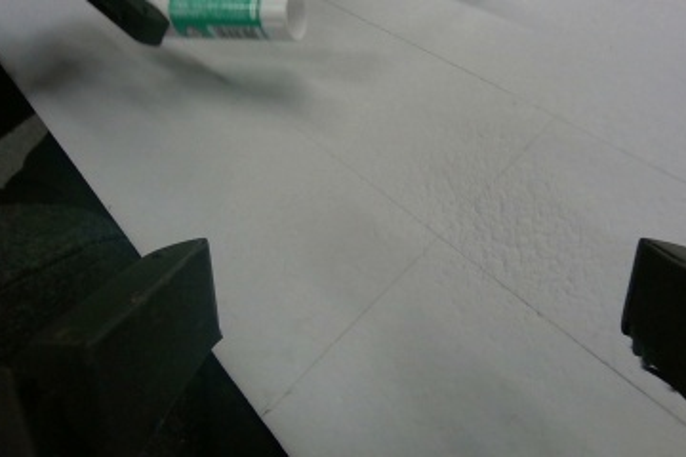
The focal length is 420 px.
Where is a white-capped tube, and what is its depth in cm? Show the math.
Pixel: (254, 19)
Endpoints: (170, 19), (305, 19)
Span in pixels = 305 − 170 = 135 px
True span ≈ 7.5 cm
Distance from the camera = focal length × true span ÷ span in pixels = 420 × 7.5 ÷ 135 = 23.3 cm
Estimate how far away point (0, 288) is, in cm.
17.8
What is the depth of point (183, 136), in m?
0.254
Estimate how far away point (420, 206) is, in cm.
20.4
